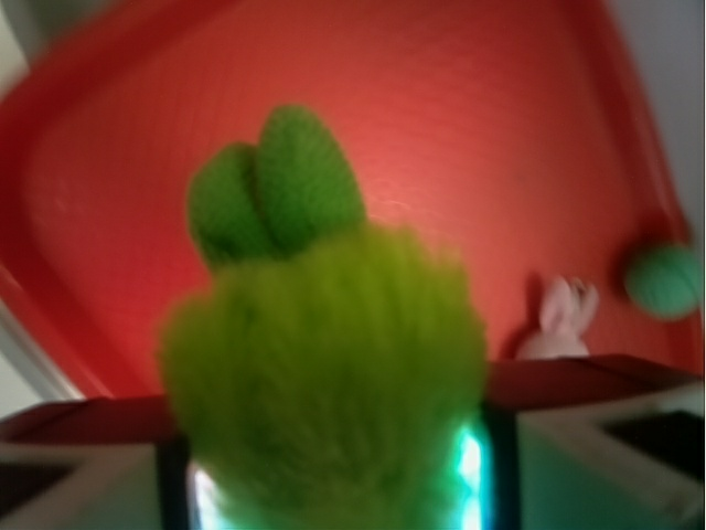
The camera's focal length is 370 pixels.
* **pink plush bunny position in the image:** (x=563, y=320)
